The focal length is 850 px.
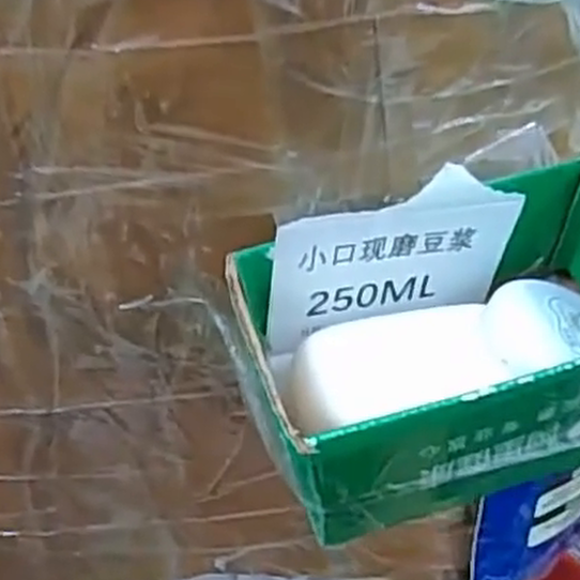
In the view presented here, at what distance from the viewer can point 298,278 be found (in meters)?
0.31

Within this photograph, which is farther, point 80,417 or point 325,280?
point 80,417

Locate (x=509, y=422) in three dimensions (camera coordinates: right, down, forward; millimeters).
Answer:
(70, 42, 268)

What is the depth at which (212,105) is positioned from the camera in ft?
0.97

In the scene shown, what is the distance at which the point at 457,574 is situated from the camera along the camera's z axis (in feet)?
1.51

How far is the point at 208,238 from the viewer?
1.047ft

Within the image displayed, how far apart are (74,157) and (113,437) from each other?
145 millimetres

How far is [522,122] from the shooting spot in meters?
0.33

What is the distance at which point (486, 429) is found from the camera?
268 mm

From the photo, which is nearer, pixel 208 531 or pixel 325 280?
pixel 325 280

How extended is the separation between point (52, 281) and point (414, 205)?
14.4cm

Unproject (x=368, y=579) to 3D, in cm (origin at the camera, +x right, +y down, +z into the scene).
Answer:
(4.4, 16.0, 46.5)

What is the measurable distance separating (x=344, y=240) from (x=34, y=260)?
0.12m

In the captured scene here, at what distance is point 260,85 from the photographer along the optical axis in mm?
291

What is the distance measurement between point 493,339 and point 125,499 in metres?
0.21

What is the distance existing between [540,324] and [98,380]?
0.19m

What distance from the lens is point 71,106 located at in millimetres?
292

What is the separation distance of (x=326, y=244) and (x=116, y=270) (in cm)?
8.8

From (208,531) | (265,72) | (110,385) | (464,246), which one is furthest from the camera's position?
(208,531)

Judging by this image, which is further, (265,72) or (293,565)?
(293,565)

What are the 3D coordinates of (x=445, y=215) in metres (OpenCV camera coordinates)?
(0.056, -0.026, 0.307)

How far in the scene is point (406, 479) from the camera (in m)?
0.27

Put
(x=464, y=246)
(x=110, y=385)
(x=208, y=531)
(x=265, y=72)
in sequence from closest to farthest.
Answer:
1. (x=265, y=72)
2. (x=464, y=246)
3. (x=110, y=385)
4. (x=208, y=531)
